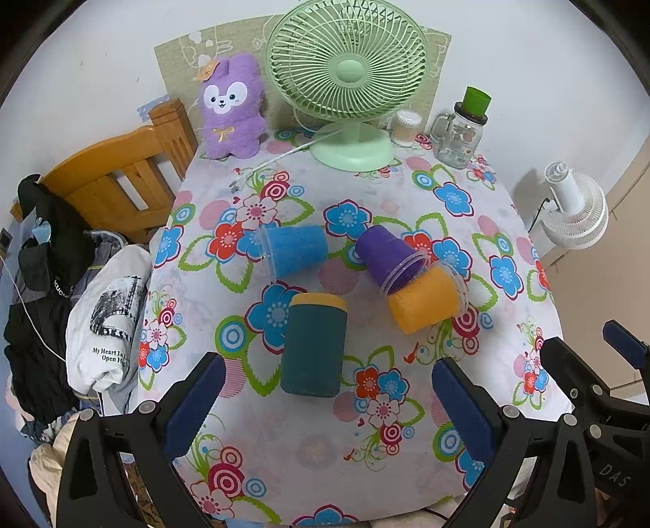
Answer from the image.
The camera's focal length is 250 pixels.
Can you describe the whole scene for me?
A table against a white wall is covered with a bright floral cloth, with several cups lying in the middle and a fan, a plush toy and a jar at the back. To the left, clothes are piled by a wooden chair, and a small white fan is off to the right. Black gripper jaws with blue pads reach in from the bottom corners.
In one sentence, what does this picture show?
Robot grippers reach toward a table with a flowery cloth that holds colourful cups, a green fan, a purple plush toy and a glass jar.
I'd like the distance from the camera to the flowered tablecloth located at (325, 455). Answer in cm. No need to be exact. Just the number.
25
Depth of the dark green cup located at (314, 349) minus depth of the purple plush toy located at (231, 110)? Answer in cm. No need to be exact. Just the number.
-11
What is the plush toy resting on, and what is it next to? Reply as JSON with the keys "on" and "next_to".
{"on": "table with a floral tablecloth", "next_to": "green fan"}
